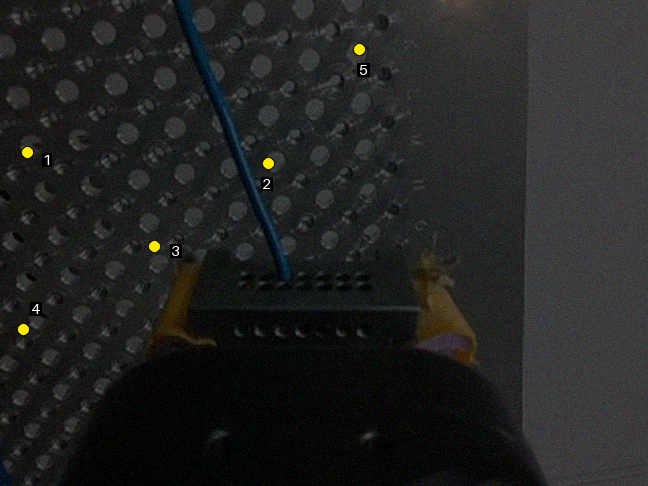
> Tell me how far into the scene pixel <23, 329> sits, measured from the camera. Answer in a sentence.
It's 28.9 centimetres away.
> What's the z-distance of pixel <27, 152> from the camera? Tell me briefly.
28.1 centimetres from the camera.
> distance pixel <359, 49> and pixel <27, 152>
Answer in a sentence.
The distance is about 16.0 centimetres.
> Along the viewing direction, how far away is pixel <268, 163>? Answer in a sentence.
It's roughly 29.7 centimetres from the lens.
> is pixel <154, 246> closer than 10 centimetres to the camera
no
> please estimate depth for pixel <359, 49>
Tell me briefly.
Maybe 28.3 centimetres.
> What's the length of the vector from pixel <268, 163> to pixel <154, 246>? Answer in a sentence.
They're about 7.2 centimetres apart.
